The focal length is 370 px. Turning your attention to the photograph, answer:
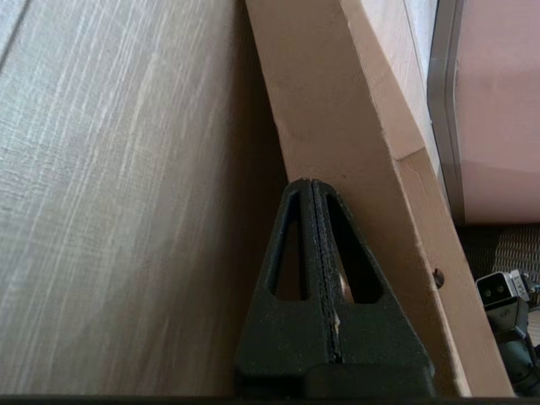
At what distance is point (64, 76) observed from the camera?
11.4 centimetres

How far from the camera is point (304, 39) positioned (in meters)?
0.166

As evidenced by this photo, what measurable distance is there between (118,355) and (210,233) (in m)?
0.064

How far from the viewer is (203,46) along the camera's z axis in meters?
0.167

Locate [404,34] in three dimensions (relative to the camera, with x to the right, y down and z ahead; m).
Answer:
(0.186, -0.232, 0.501)

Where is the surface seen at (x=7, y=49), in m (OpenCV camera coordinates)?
(-0.070, -0.041, 0.100)

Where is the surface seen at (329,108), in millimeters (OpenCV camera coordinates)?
(25, -40, 156)

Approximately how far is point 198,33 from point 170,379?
15.0 cm

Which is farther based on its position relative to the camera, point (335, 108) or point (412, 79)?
point (412, 79)

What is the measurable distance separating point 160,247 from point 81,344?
4.3 cm

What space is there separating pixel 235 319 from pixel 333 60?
0.438ft

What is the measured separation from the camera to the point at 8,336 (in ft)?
0.339

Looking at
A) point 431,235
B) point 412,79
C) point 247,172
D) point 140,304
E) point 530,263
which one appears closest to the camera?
point 140,304

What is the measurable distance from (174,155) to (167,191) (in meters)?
0.016

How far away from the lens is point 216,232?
0.582 feet

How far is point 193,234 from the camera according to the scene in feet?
0.539

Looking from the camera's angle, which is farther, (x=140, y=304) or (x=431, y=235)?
(x=431, y=235)

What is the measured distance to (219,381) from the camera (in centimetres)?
17.6

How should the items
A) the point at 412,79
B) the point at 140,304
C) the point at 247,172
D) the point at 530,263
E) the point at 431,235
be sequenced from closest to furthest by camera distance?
the point at 140,304, the point at 247,172, the point at 431,235, the point at 412,79, the point at 530,263

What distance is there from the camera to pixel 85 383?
4.85 inches

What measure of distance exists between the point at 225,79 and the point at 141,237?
0.291ft

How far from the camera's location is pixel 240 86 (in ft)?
0.628

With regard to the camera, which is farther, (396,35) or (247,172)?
(396,35)
